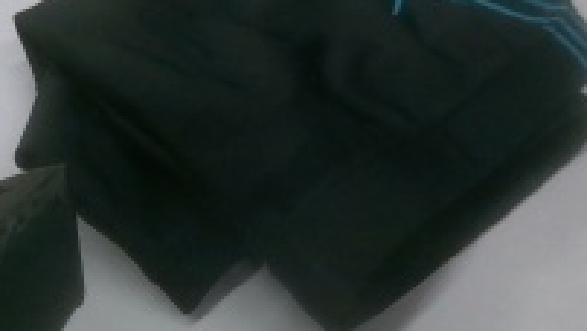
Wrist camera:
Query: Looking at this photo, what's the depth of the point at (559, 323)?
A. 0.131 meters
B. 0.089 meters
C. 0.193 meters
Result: C.
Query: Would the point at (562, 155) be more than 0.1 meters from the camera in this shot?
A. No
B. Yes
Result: B.
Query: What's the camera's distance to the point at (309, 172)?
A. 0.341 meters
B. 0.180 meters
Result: B.
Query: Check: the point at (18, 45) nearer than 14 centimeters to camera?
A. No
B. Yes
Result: A.
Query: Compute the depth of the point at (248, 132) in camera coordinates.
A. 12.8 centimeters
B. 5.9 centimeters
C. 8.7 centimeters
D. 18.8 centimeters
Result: D.
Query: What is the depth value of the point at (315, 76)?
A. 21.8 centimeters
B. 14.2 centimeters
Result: A.
